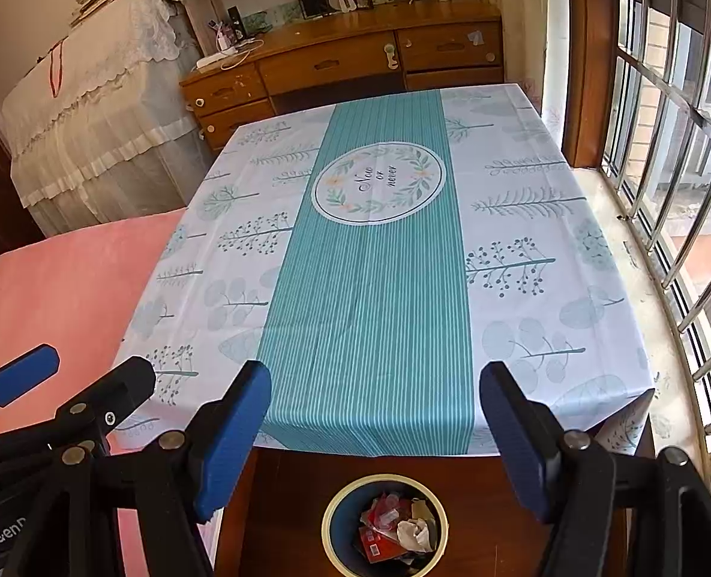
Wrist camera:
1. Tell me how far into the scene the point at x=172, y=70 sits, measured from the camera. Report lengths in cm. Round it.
It's about 121 cm away.
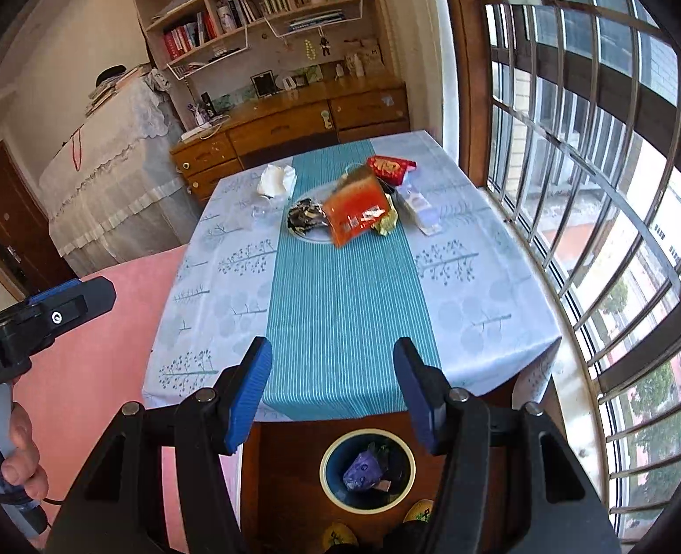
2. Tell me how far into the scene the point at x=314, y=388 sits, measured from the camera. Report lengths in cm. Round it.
It's about 32 cm away.
